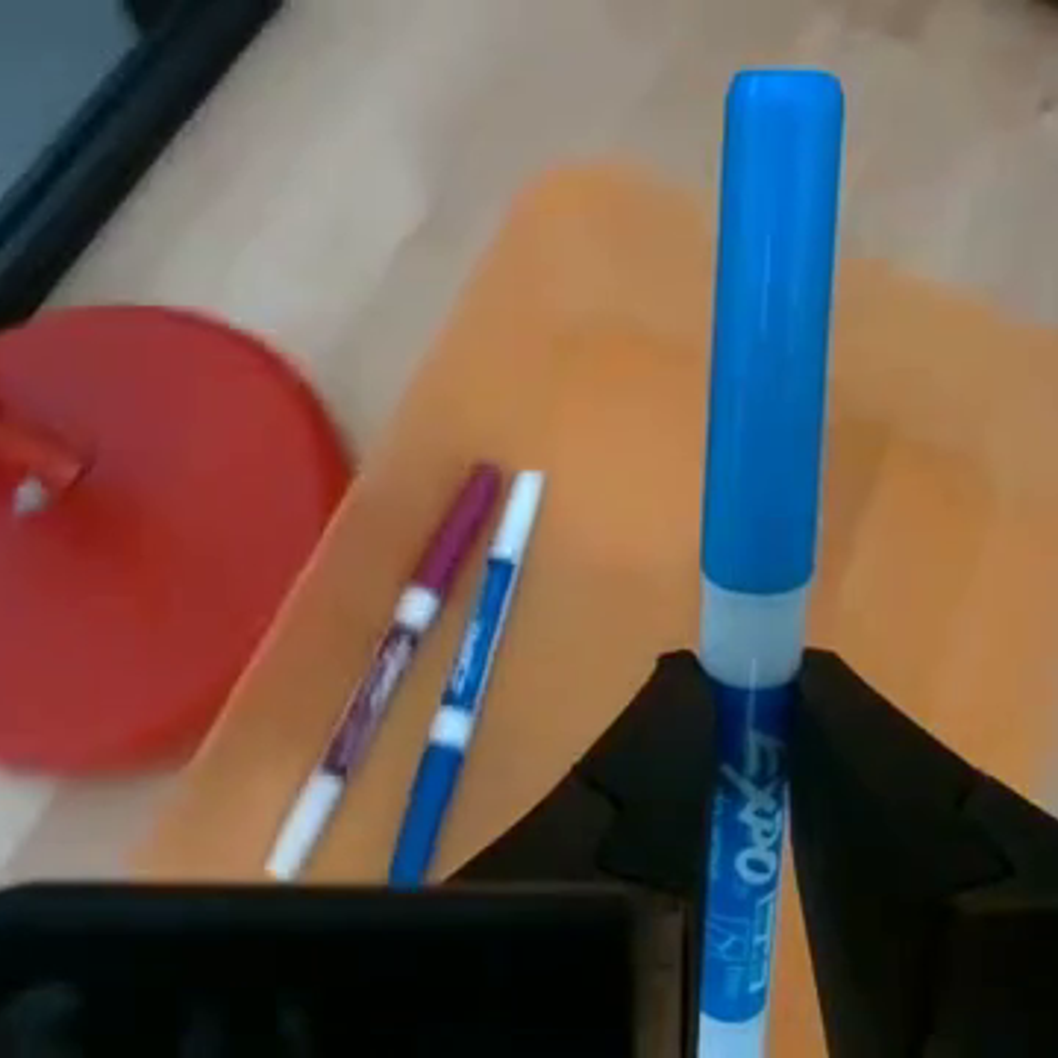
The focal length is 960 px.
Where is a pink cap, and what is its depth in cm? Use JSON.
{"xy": [454, 539], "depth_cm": 29.7}
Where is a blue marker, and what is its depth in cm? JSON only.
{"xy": [780, 180], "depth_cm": 8.2}
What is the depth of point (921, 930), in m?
0.06
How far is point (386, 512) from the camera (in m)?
0.28
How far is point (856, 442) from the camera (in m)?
0.33
